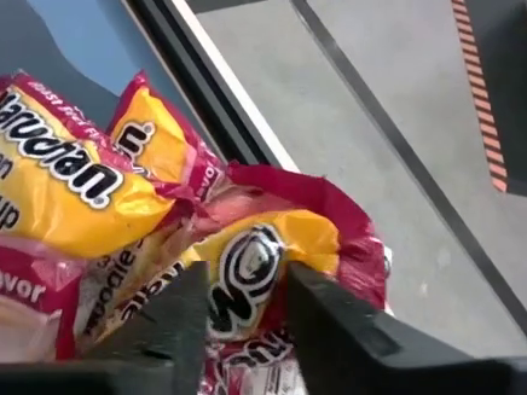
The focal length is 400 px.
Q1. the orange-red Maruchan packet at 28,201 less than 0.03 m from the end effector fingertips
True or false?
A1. false

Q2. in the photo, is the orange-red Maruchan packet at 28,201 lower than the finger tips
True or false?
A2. false

